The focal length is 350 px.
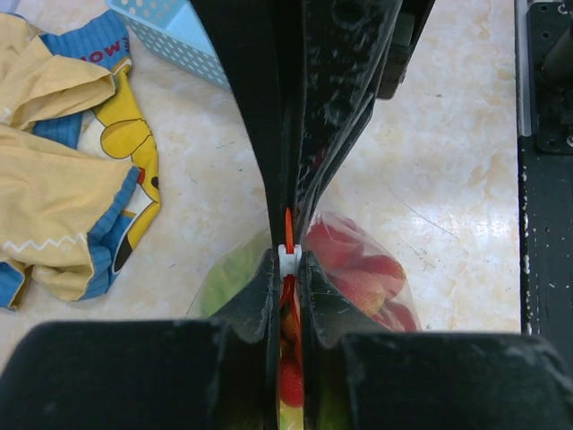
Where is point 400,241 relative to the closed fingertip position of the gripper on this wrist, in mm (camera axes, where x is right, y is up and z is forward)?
(114, -8, 217)

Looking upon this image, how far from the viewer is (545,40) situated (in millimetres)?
406

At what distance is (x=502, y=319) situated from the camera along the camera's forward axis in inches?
13.21

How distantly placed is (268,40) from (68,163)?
38.7cm

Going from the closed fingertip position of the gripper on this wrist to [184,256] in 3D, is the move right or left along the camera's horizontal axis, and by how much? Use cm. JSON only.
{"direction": "left", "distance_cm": 11.8}

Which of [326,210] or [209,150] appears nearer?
[326,210]

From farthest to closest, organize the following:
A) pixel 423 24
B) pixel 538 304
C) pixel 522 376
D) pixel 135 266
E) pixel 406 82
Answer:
pixel 406 82, pixel 135 266, pixel 538 304, pixel 423 24, pixel 522 376

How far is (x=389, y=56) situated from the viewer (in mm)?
125

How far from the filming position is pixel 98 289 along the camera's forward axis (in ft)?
1.177

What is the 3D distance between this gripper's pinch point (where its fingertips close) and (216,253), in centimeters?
24.9

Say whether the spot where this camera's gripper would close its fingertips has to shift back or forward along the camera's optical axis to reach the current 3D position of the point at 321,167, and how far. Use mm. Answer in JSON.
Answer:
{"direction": "back", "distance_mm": 23}

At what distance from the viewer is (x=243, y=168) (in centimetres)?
40.8

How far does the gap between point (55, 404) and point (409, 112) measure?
1.412 feet

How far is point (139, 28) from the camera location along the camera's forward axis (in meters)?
0.399

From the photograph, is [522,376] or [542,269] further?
[542,269]

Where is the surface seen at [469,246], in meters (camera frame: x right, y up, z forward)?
(0.183, -0.032, 0.357)

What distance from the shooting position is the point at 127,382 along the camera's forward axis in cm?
3.1

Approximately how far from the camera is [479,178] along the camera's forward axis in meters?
0.376

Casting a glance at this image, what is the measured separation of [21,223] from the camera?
0.363 metres

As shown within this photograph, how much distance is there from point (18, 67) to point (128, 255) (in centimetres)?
28.6

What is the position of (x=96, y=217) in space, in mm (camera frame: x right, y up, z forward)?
(-198, -2, 353)

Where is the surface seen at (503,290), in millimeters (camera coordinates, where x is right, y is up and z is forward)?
(210, -74, 342)

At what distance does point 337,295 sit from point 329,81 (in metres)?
0.060

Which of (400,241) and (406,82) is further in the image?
(406,82)

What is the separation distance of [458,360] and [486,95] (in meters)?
0.453

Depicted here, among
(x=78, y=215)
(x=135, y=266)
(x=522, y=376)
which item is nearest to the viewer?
(x=522, y=376)

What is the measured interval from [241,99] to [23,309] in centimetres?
42.0
